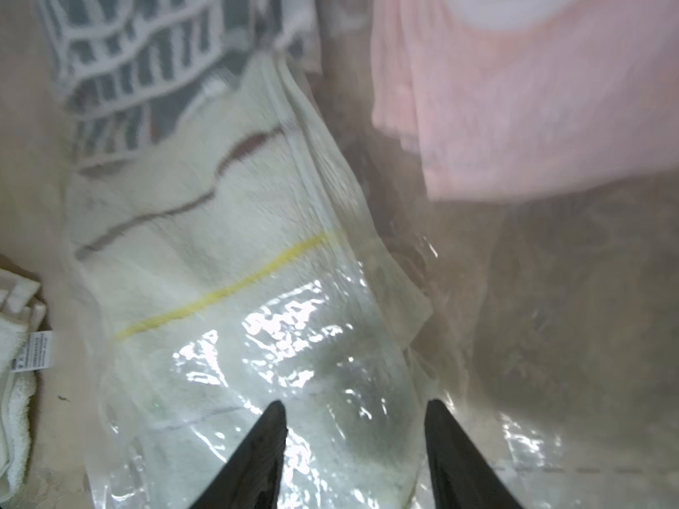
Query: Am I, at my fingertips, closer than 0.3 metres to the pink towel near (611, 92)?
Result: Yep.
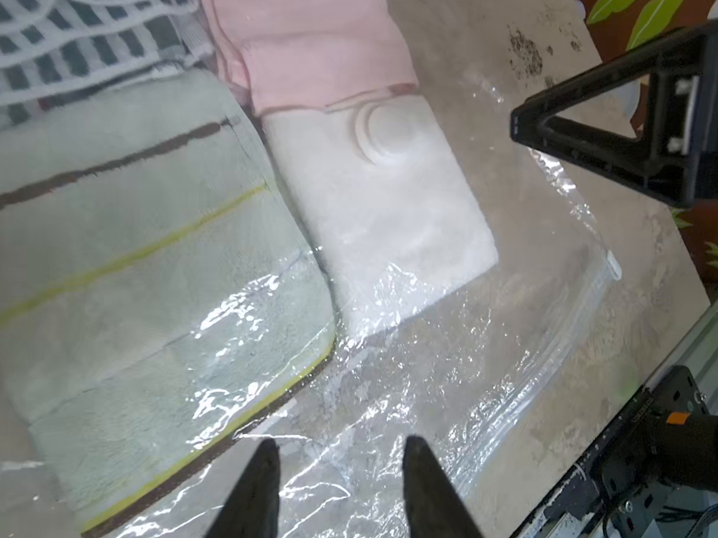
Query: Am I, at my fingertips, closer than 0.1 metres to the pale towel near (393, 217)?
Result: Nope.
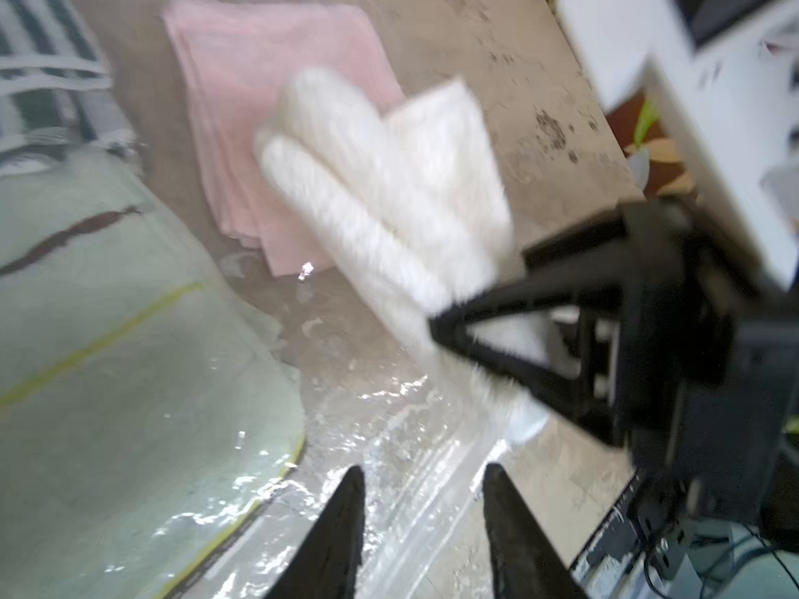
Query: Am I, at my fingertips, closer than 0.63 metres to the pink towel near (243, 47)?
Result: Yep.
